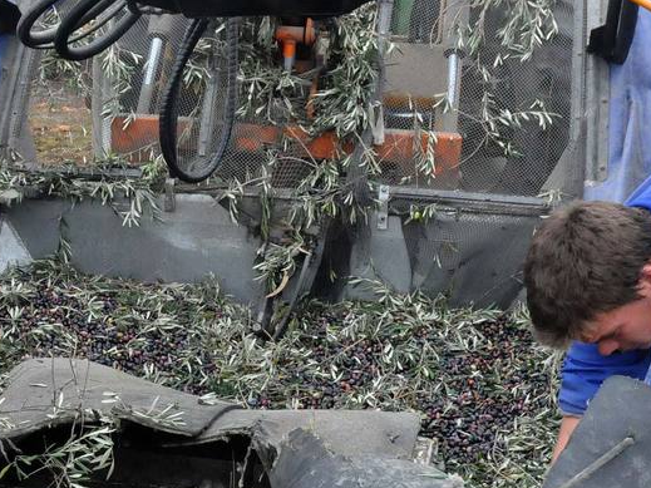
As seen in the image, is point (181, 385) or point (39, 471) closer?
point (39, 471)

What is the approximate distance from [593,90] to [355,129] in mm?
864

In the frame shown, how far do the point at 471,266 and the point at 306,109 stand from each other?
2.88ft

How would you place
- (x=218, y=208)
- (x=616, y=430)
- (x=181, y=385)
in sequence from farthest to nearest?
(x=218, y=208)
(x=181, y=385)
(x=616, y=430)

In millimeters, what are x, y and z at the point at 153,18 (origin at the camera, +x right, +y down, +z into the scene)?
(-734, -965, 4948)

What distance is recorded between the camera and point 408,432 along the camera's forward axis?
10.5 feet

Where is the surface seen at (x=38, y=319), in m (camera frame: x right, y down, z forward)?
(-1.03, 0.27, 4.09)

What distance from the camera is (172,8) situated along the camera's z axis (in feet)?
10.7

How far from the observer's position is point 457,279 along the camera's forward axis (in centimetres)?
454

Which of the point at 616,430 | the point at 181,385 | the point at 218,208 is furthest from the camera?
the point at 218,208

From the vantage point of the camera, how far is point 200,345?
4103mm

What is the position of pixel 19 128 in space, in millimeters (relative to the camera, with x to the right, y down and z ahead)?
(-1238, -472, 4617)

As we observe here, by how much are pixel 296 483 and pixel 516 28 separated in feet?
8.37

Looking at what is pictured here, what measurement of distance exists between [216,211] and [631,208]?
216 centimetres

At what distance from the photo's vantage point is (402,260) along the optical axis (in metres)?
4.58

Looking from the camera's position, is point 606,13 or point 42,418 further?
point 606,13

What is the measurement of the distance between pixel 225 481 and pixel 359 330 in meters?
1.06

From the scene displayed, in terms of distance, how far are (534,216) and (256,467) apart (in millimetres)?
1659

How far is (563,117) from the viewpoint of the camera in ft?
15.2

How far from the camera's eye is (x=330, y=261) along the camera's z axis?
15.1 feet

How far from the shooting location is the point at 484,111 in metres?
4.65

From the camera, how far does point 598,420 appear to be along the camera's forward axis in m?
2.43
